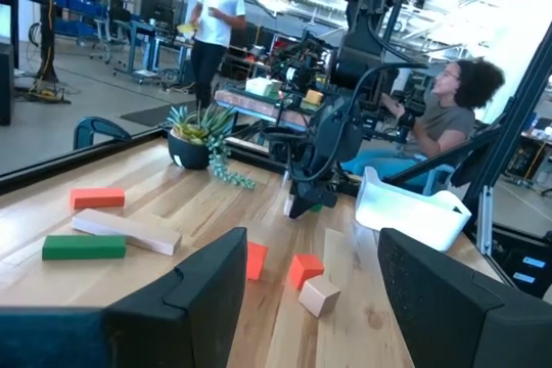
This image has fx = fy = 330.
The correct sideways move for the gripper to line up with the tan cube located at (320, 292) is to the right.
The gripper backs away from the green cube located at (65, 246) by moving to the right.
